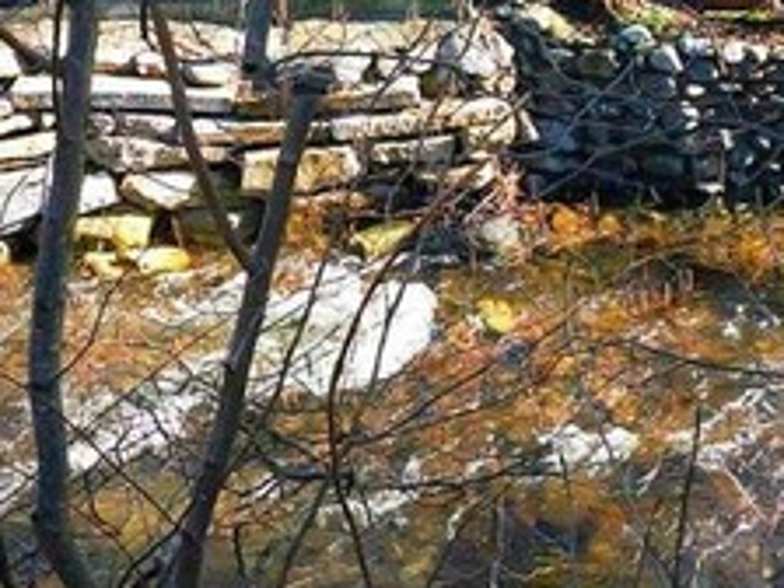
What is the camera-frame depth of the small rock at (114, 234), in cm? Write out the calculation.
Opposite edges: (74, 231), (152, 231)
Real size across the view ≈ 32.3 cm
Size in pixels = 152 − 74 = 78 px
Focal length ≈ 2260 px
Depth = focal length × real size / size in pixels = 2260 × 32.3 / 78 = 935.9 cm
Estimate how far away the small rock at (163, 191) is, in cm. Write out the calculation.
Opposite edges: (118, 192), (197, 189)
Real size across the view ≈ 33.3 cm
Size in pixels = √((197 − 118)² + (192 − 189)²) = 79 px
Depth = focal length × real size / size in pixels = 2260 × 33.3 / 79 = 952.6 cm
